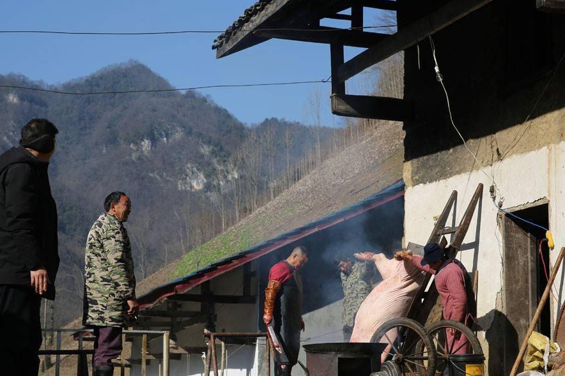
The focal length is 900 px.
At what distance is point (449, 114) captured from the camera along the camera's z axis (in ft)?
38.0

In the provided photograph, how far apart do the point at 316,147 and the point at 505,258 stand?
36080mm

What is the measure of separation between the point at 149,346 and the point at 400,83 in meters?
16.5

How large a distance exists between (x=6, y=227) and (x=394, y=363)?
3866mm

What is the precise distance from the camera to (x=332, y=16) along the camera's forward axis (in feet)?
40.7

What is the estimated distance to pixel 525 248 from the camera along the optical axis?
10.1m

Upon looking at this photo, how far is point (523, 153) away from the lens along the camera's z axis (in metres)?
9.94

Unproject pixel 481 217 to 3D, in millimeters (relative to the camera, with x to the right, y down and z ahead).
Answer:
(2361, 348, 10707)

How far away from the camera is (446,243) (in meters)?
11.3

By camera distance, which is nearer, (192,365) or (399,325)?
(399,325)

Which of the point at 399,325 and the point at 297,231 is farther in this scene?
the point at 297,231

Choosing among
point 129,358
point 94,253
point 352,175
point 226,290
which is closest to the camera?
point 94,253

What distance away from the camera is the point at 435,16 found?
9.80m

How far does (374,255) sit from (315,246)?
15.6 feet

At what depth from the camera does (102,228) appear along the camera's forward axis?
8087 millimetres

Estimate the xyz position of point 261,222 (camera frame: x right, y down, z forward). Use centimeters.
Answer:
(-86, 139, 3625)

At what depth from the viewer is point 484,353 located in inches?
402

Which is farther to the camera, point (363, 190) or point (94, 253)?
point (363, 190)

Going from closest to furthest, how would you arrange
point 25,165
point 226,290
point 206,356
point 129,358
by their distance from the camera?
1. point 25,165
2. point 206,356
3. point 226,290
4. point 129,358

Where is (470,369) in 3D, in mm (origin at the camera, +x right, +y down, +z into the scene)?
(1842, 1782, 8872)

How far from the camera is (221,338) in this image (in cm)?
1275

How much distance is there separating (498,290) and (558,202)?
1.43 metres

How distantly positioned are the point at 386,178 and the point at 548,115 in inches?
541
